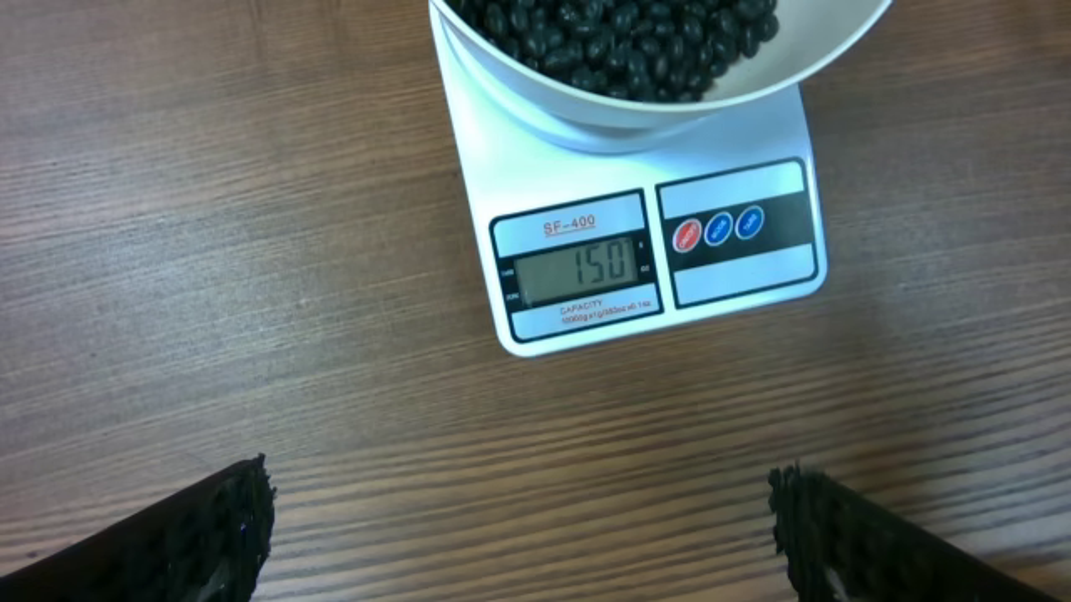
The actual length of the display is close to 0.050m.
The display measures 0.020m across.
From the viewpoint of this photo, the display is 0.236m away.
